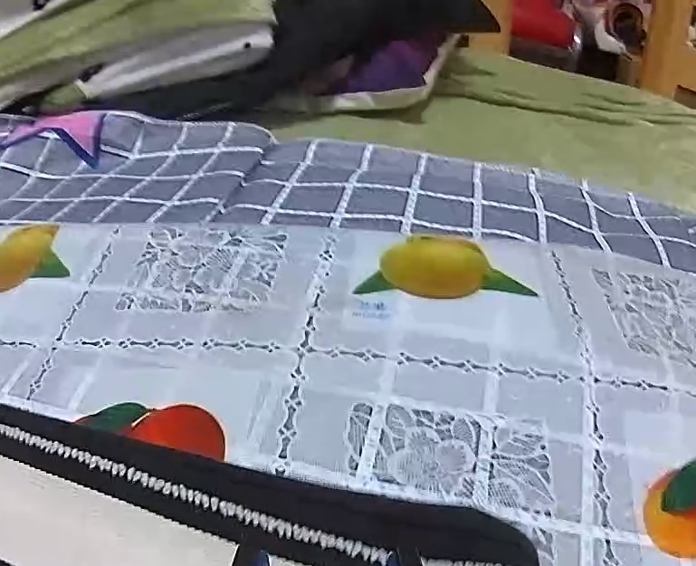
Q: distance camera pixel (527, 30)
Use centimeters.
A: 141
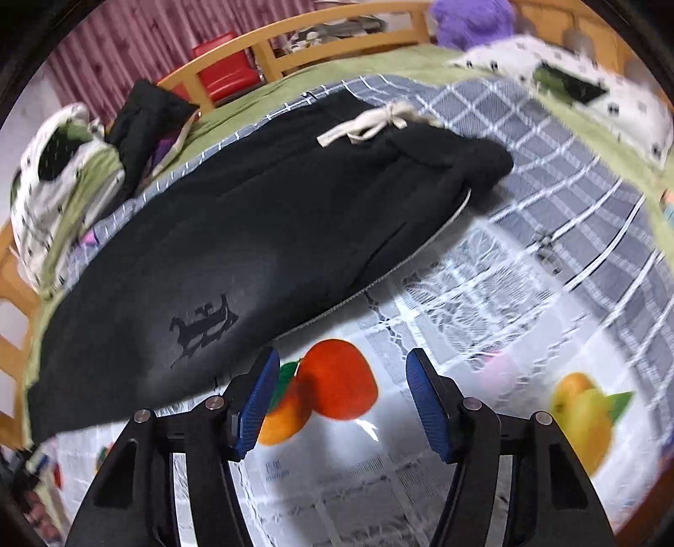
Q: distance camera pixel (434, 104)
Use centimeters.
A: 25
